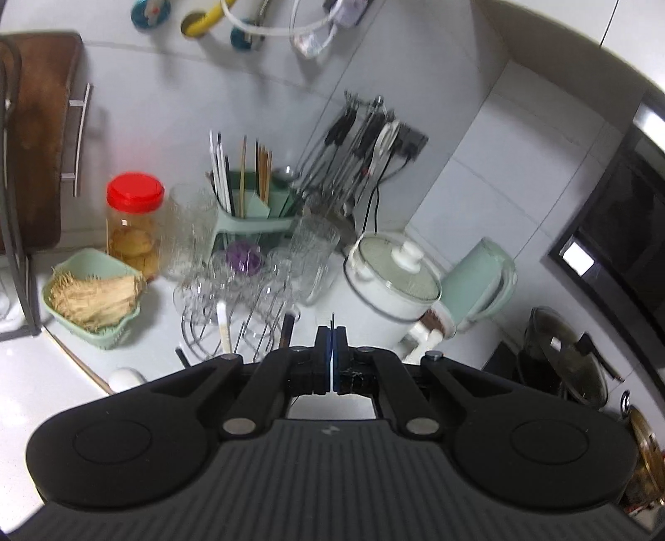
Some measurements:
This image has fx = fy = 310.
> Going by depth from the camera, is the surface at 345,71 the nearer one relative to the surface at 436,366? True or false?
false
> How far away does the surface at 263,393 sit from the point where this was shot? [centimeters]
approximately 7 centimetres
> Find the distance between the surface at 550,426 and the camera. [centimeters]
approximately 5 centimetres
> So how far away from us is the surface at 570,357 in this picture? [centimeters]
approximately 59 centimetres
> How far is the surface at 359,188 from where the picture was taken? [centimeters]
approximately 65 centimetres
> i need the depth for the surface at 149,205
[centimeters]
approximately 38 centimetres
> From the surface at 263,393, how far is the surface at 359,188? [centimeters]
approximately 61 centimetres
